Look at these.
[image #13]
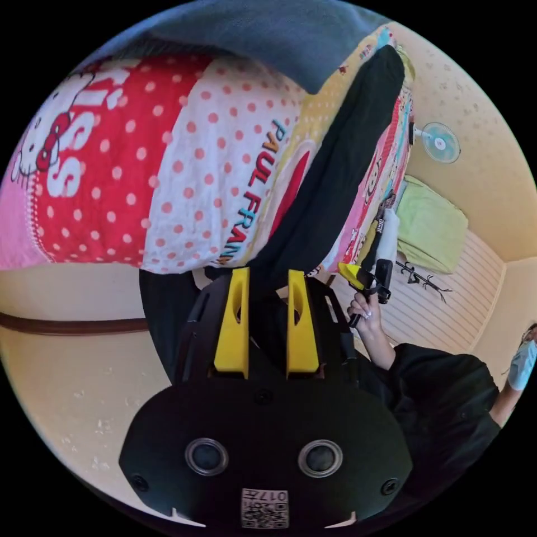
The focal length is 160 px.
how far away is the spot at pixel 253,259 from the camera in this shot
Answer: 0.188 metres
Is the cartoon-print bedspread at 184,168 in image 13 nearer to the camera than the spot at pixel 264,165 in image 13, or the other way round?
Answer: the cartoon-print bedspread at 184,168 in image 13
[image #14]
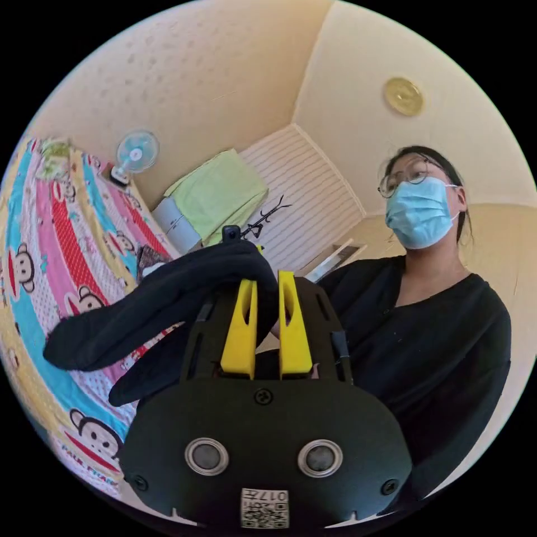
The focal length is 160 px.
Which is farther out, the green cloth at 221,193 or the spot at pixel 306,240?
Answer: the spot at pixel 306,240
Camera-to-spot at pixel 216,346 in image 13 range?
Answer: 0.068 metres
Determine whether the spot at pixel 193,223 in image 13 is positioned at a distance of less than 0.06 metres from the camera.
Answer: no
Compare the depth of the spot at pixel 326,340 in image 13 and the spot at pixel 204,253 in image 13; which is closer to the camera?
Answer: the spot at pixel 326,340 in image 13
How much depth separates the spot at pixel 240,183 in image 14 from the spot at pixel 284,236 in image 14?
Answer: 0.366 metres
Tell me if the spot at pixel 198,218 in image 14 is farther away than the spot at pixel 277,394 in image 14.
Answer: yes
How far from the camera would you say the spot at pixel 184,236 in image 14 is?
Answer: 1.617 metres
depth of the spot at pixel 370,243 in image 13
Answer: 0.632 metres
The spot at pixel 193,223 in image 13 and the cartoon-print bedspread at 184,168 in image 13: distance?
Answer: 0.042 metres
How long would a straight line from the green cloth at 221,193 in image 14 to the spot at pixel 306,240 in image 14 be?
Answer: 1.211 metres
